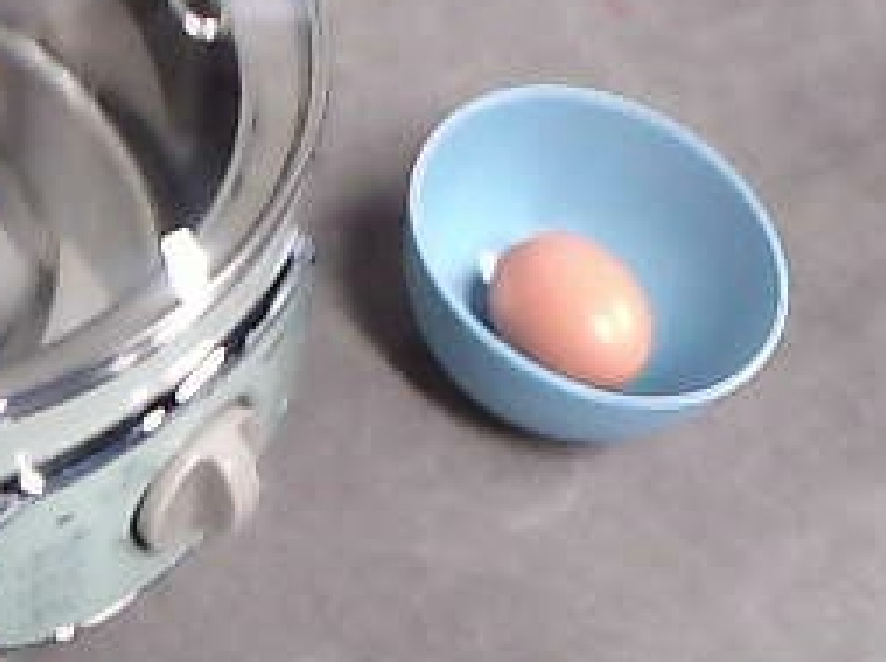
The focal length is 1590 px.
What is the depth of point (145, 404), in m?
0.317
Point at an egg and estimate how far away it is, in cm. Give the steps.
Position in the image: (565, 302)
Opposite edges: (497, 263), (650, 348)
Span in the image = √((650 − 497)² + (348 − 263)²) = 175 px
Actual span ≈ 5.2 cm
Distance = focal length × actual span / span in the image = 1590 × 5.2 / 175 = 47.2 cm
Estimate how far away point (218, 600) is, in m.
0.434
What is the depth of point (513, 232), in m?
0.505
